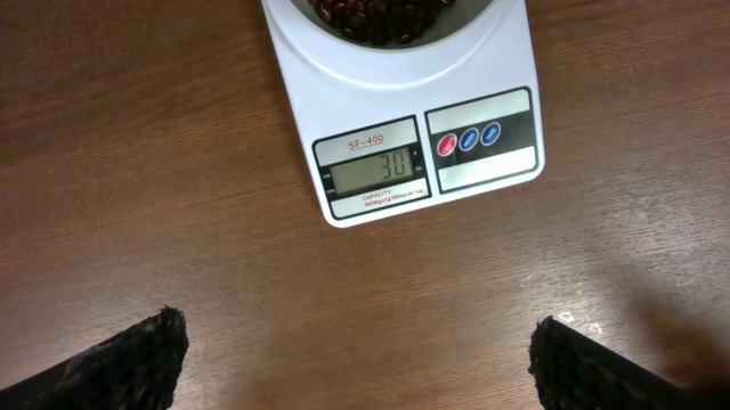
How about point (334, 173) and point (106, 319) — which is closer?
point (334, 173)

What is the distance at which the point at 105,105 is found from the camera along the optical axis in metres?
0.250

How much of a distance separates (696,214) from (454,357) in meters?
0.209

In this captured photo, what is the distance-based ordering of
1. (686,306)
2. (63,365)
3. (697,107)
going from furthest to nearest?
(686,306), (697,107), (63,365)

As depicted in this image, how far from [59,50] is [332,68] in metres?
0.186

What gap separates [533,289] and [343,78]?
207 millimetres

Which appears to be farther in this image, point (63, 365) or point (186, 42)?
point (186, 42)

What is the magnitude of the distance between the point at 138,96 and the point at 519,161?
260mm

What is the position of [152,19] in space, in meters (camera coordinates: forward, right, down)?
(0.241, -0.140, -0.122)

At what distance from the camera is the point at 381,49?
0.639ft

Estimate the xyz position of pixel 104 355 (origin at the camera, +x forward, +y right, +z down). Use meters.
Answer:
(0.067, -0.048, 0.028)

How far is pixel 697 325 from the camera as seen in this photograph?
0.947 feet

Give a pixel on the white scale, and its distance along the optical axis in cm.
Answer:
[398, 103], 23.0 cm

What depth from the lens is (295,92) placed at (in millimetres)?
228

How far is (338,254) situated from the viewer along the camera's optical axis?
0.272 meters

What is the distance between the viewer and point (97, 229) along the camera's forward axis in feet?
0.872

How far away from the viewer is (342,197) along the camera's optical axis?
24.7 cm

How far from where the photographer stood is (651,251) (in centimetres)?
27.6
